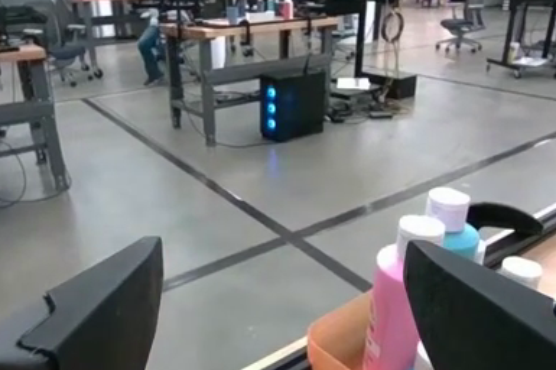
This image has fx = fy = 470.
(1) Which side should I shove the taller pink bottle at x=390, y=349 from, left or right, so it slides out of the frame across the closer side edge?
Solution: Left.
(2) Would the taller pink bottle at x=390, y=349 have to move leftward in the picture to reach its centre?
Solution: Yes.
